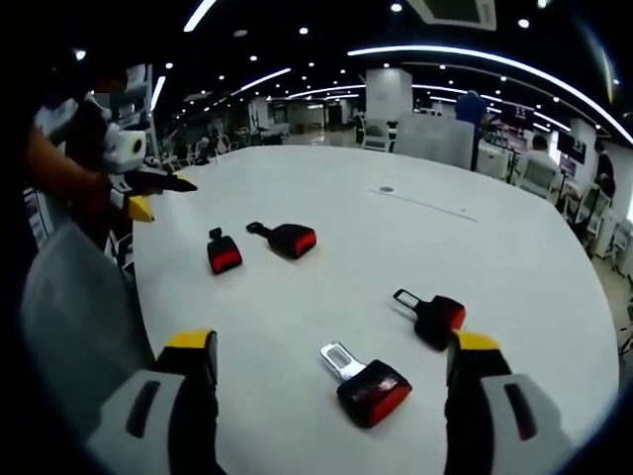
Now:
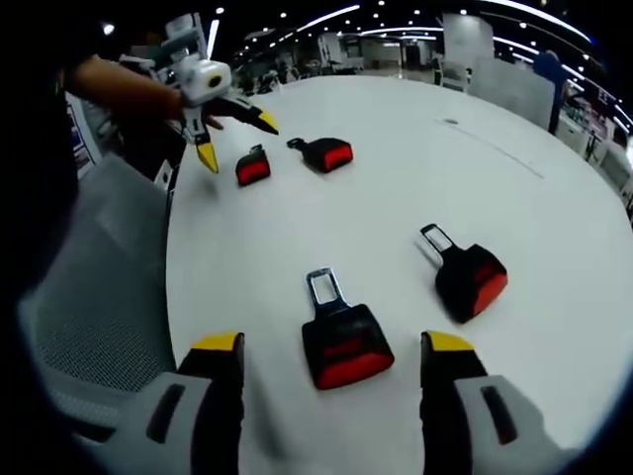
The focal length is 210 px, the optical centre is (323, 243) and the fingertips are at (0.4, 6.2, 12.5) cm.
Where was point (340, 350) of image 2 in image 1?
[374, 393]
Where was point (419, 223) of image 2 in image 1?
[388, 290]
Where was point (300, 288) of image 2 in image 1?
[317, 362]
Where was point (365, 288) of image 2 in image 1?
[367, 348]
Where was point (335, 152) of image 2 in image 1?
[303, 240]
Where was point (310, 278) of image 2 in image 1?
[323, 352]
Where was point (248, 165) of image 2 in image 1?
[220, 254]
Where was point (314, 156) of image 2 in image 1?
[282, 244]
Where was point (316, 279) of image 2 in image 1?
[328, 351]
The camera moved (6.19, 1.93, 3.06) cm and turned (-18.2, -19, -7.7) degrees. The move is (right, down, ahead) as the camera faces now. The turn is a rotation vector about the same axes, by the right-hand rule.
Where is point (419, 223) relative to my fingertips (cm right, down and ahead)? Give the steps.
Same point in image 1: (388, 290)
Lens distortion: too large to triangulate
Estimated depth ≈ 18.7 cm
Right of the camera ≈ 9.3 cm
Down from the camera ≈ -2.0 cm
From the fingertips = (right, down, depth) − fingertips = (9.3, -2.0, 18.7) − (0.4, 6.2, 12.5) = (8.9, -8.2, 6.2) cm
Between the fingers? no
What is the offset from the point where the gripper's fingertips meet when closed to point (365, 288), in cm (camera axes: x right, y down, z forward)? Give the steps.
Same point in image 1: (367, 348)
Lens distortion: small
Without the rotation = (367, 348) rotated by (18.2, 19, 7.7) degrees = (428, 290)
Disparity in x = 428 − 365 = 63 px
Pixels from centre = 428 − 323 = 105 px
Depth = (focal length × move right − pixels from centre × move ahead) ÷ disparity = (210 × 6.19 − 105 × 3.06) ÷ 63 = (1299.9 − 321.3) ÷ 63 = 978.6 ÷ 63 = 15.5 cm
Right of the camera = (x − centre x) × depth ÷ focal length = (365 − 323) × 15.5 ÷ 210 = 3.1 cm
Down from the camera = (y − centre y) × depth ÷ focal length = (288 − 243) × 15.5 ÷ 210 = 3.3 cm
From the fingertips = (right, down, depth) − fingertips = (3.1, 3.3, 15.5) − (0.4, 6.2, 12.5) = (2.7, -2.9, 3.0) cm
Between the fingers? no
